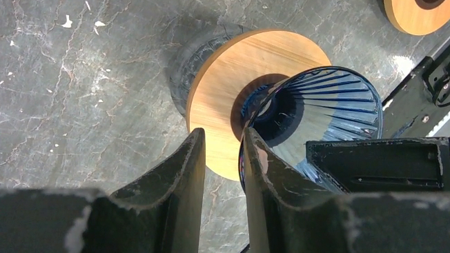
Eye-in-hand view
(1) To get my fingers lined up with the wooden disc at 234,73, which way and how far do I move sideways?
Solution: 0.7 cm right
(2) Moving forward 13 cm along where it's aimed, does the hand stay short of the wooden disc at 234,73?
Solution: No
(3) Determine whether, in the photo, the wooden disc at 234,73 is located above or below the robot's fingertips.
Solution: Above
